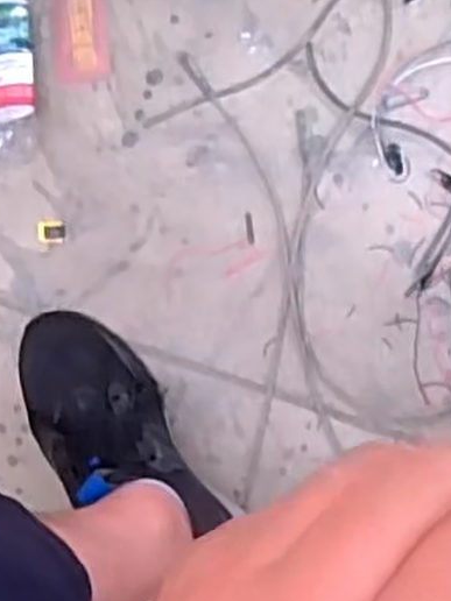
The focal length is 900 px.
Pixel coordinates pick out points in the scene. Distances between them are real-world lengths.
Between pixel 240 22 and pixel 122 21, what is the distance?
9.8 centimetres

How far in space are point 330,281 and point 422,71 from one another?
179 millimetres

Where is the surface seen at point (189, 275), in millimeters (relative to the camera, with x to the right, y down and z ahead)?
(-29, -19, 751)

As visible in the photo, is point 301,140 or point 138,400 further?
point 301,140

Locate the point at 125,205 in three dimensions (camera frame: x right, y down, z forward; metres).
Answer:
(-0.082, -0.077, 0.765)

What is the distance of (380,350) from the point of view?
715 mm

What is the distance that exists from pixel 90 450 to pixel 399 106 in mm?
360

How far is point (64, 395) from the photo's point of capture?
681mm

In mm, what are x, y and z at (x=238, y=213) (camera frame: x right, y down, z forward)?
(11, -69, 746)

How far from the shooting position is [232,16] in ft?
2.494

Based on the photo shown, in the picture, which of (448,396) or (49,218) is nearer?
(448,396)

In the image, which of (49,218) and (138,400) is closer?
(138,400)

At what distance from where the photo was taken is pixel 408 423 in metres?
0.706

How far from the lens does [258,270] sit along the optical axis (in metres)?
0.739

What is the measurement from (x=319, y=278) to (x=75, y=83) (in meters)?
0.261

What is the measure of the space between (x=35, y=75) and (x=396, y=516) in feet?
2.297

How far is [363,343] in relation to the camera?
0.719 meters

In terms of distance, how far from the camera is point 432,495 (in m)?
0.142

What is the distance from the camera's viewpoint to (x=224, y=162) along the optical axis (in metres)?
0.751

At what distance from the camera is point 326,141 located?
73.5 centimetres

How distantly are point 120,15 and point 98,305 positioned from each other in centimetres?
23.8
